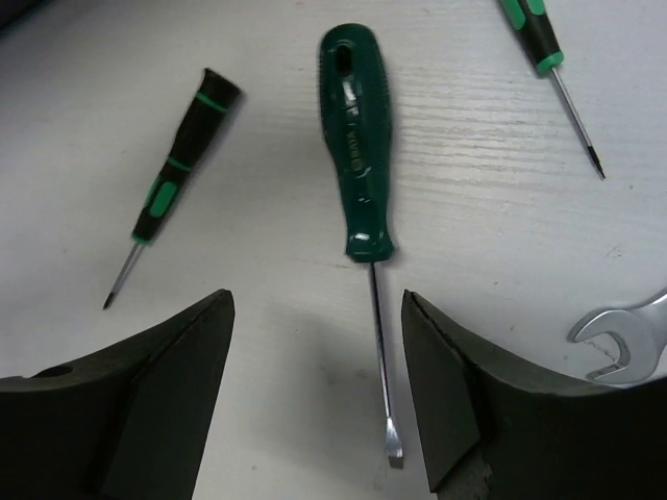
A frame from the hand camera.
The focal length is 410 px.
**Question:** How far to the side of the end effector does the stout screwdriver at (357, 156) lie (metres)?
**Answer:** Right: 0.016 metres.

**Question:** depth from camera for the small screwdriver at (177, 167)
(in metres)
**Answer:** 0.204 metres.

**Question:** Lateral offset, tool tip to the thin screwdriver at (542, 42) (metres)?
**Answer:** Right: 0.088 metres.

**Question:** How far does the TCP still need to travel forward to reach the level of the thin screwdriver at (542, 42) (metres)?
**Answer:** 0.085 metres.

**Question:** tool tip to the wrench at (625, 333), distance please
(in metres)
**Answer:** 0.125 metres.

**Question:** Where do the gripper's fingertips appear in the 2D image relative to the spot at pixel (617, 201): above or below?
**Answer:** Below.

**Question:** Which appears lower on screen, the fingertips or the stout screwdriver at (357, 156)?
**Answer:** The fingertips.

